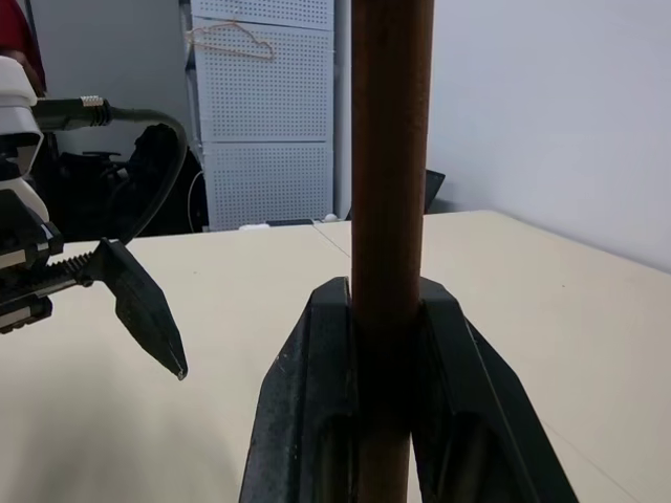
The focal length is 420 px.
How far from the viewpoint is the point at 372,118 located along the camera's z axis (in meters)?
0.064

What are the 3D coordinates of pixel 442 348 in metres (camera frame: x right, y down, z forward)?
(0.018, 0.015, 0.065)

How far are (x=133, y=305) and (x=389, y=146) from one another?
146mm

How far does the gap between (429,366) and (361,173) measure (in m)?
0.033

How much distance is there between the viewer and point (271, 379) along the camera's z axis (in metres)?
0.064

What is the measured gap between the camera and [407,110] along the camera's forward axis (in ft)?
0.209

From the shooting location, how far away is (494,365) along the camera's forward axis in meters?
0.064

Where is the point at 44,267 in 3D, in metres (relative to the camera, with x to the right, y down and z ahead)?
(-0.122, 0.007, 0.174)

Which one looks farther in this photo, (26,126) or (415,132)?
(26,126)

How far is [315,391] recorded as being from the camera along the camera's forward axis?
0.060 metres

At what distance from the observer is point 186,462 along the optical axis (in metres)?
0.238

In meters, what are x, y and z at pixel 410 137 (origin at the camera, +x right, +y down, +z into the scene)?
(0.013, -0.018, 0.064)

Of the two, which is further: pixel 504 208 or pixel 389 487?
pixel 504 208

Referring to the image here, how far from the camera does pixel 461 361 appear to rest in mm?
64

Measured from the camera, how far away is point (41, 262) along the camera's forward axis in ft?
0.554

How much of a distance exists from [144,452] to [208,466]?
4.2cm

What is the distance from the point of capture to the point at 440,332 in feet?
0.224

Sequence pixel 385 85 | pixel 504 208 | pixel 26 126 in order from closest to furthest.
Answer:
pixel 385 85, pixel 26 126, pixel 504 208

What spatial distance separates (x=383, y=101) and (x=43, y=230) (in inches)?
6.15

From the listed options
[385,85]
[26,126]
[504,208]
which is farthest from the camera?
[504,208]

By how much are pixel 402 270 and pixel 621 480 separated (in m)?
0.258

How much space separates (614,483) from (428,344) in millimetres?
247

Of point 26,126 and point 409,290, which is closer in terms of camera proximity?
point 409,290
